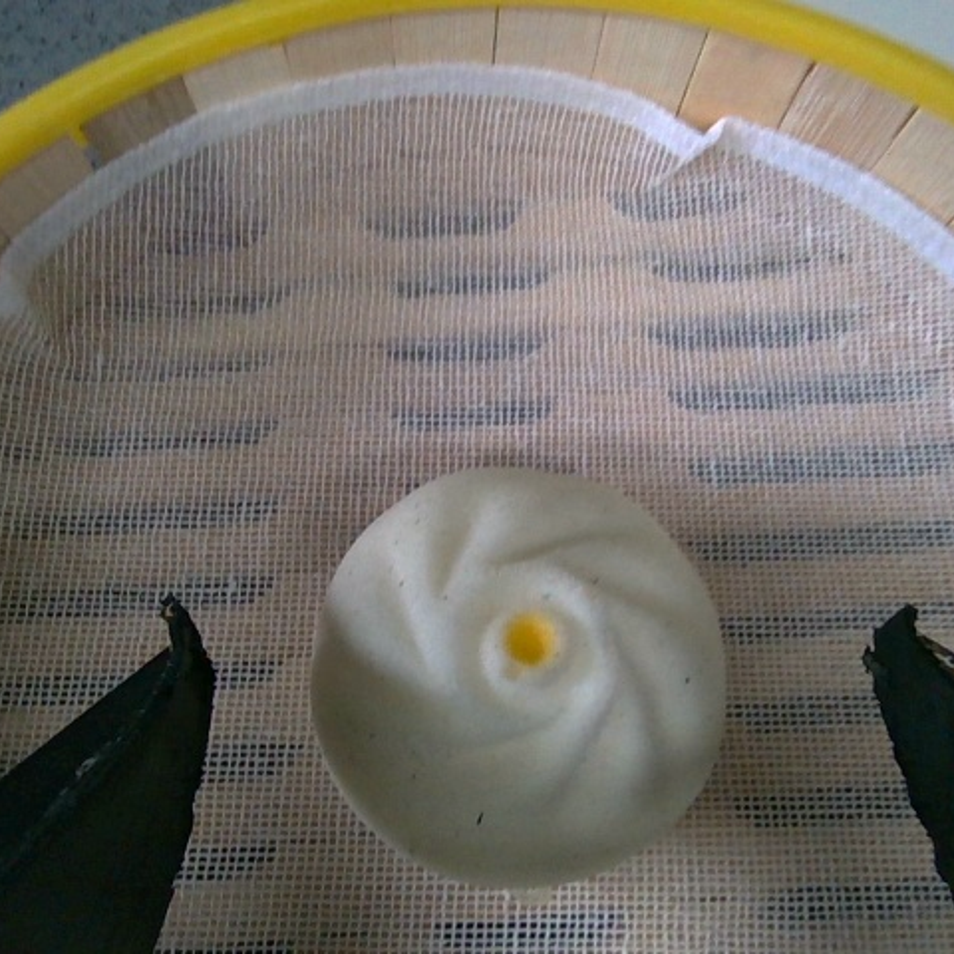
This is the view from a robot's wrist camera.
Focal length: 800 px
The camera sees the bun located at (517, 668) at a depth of 0.09 metres.
